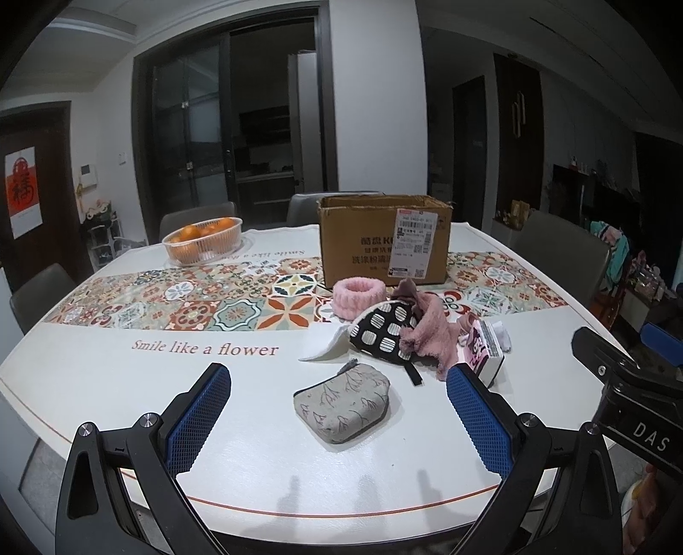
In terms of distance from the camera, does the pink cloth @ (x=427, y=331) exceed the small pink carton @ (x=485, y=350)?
yes
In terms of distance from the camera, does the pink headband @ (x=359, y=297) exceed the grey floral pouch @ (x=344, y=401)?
yes
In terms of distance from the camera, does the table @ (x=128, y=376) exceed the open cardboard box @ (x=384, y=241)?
no
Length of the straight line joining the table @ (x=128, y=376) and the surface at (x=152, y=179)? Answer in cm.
My estimate is 201.2 centimeters.
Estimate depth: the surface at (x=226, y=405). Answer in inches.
Approximately 10.2 inches.
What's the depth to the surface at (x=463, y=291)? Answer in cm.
Somewhere near 45.6 centimeters.
